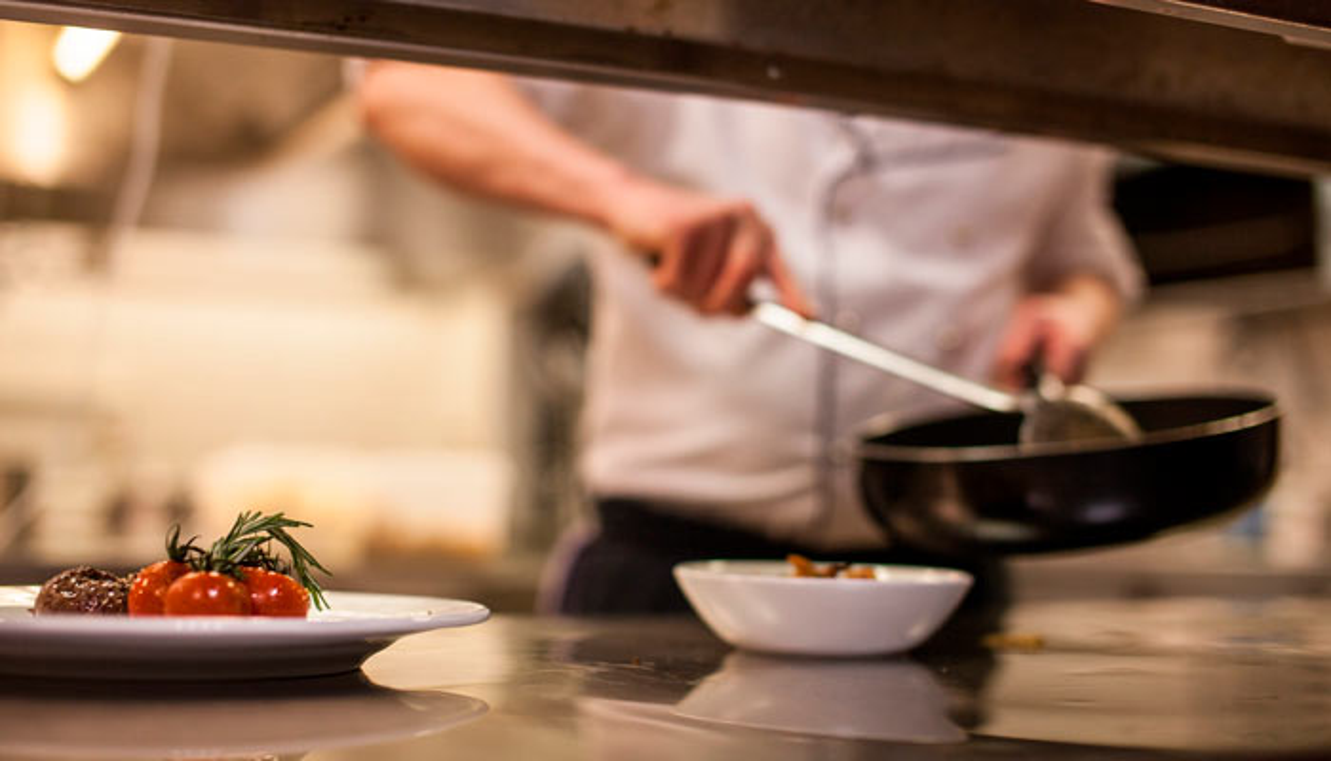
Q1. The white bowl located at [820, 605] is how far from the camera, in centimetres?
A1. 106.6 cm.

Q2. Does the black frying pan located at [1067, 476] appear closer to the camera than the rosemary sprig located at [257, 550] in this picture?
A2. Nope.

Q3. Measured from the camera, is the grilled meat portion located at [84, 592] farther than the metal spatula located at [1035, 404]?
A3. Nope.

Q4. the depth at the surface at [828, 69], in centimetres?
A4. 109.6 cm.

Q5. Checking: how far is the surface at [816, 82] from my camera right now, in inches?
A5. 43.2 in.

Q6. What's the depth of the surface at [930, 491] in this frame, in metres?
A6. 1.236 m.

